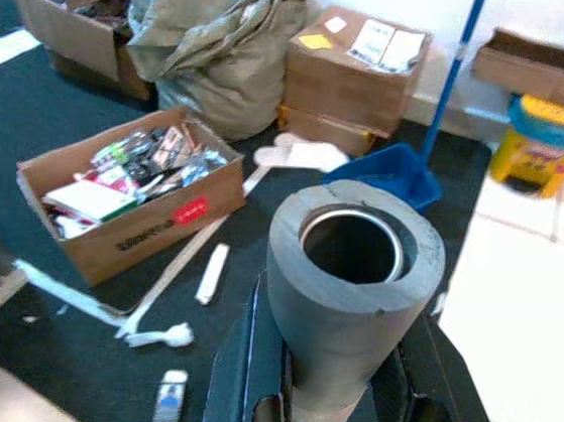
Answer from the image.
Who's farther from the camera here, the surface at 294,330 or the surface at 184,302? The surface at 184,302.
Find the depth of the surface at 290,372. Approx. 2.9 inches.
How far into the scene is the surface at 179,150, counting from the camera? Approx. 47.6 inches.
